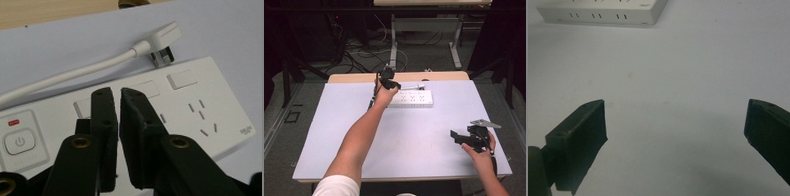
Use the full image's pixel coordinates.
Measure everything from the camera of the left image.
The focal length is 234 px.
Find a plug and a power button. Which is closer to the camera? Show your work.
Plug: at (162, 36), depth ≈ 20.7 cm
Power button: at (19, 141), depth ≈ 14.8 cm
Depths: 14.8 < 20.7
Closer: power button
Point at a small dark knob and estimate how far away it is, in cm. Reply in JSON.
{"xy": [133, 0], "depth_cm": 30.7}
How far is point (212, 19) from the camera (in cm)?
29.0
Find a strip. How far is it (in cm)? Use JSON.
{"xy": [195, 106], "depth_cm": 20.0}
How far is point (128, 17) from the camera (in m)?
0.252
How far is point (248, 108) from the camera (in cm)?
25.0
